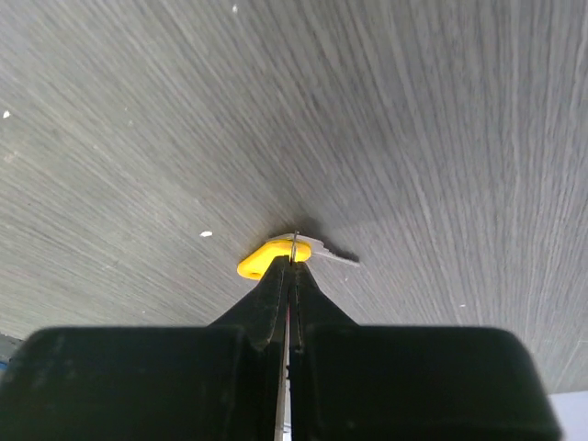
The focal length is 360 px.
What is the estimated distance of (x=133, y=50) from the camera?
3.69 inches

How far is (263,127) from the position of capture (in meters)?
0.115

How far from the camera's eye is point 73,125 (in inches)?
4.39

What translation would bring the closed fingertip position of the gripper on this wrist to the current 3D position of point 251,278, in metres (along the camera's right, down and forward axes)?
(-0.021, 0.014, 0.046)

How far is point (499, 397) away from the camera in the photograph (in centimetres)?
3.0

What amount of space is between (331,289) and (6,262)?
167 mm

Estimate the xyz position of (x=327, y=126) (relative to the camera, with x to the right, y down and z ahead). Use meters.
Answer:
(0.010, -0.030, 0.116)

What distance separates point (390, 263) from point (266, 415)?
0.429ft

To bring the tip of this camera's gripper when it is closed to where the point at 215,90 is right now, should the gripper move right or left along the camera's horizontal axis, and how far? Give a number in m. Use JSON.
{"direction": "left", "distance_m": 0.020}

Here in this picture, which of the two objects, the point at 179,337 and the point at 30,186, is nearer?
the point at 179,337

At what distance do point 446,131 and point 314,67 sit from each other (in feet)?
0.167

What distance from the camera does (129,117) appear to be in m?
0.110

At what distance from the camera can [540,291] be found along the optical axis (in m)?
0.221

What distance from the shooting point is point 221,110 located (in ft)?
0.360

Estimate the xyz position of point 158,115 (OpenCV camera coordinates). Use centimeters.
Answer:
(-4.2, -3.2, 11.0)

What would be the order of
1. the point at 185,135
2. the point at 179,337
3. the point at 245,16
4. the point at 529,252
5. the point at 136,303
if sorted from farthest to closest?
the point at 136,303, the point at 529,252, the point at 185,135, the point at 245,16, the point at 179,337

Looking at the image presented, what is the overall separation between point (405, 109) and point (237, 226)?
0.273ft

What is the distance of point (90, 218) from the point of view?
14.9 centimetres

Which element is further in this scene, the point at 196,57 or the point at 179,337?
the point at 196,57

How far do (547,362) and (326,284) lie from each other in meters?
0.294

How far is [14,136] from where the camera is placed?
11.4 centimetres

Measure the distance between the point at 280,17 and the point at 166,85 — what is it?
0.038 meters

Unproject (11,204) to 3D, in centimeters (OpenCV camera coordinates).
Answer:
(-11.2, -0.6, 14.0)

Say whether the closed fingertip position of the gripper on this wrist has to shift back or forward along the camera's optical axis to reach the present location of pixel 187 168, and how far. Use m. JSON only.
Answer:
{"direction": "back", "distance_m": 0.021}

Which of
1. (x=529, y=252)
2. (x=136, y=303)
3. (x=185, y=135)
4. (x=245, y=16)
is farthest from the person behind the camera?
(x=136, y=303)

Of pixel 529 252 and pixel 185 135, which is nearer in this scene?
pixel 185 135

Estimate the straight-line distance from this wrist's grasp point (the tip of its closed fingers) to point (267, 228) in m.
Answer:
0.020
